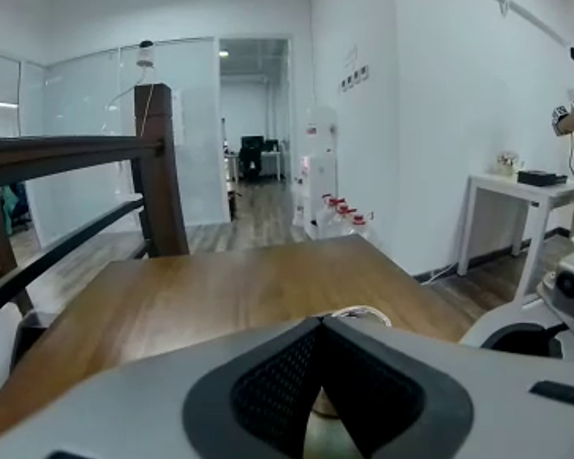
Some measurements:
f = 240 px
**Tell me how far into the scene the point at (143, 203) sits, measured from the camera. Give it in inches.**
35.6 in

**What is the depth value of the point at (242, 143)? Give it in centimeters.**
496.2 cm

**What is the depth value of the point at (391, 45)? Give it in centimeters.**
108.3 cm

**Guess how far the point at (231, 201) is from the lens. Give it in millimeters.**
3604 mm

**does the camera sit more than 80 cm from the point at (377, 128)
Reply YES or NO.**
YES

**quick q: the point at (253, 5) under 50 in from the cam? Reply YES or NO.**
NO

